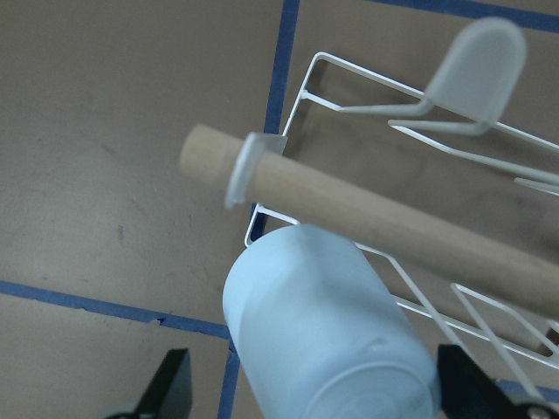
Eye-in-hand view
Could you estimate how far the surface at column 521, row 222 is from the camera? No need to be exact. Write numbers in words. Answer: Ten inches
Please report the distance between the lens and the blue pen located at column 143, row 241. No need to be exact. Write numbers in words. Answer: Not visible
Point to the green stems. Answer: Not in the image
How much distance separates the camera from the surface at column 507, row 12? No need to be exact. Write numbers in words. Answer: Ten inches
